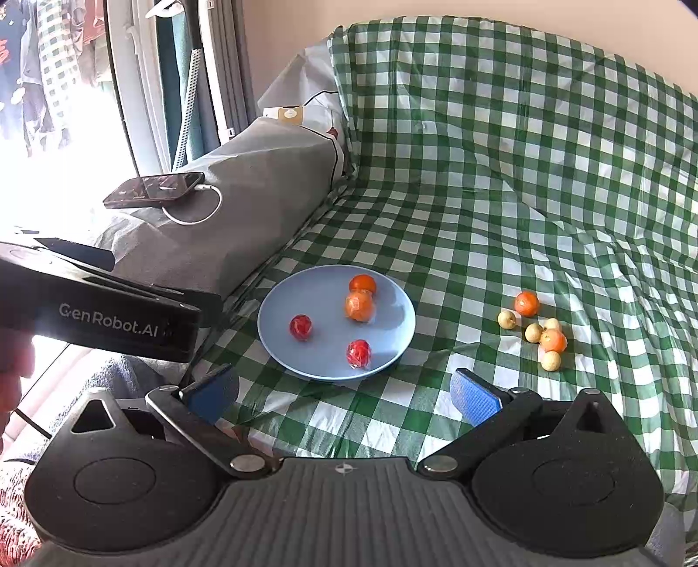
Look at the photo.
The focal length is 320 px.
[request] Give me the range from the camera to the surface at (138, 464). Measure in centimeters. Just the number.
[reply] 4.9
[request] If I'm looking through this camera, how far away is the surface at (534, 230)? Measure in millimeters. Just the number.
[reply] 558
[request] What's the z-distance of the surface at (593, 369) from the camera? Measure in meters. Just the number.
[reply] 0.336
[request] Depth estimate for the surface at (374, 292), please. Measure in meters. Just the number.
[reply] 0.442
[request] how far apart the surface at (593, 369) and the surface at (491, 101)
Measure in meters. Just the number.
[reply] 0.551
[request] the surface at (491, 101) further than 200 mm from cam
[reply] yes
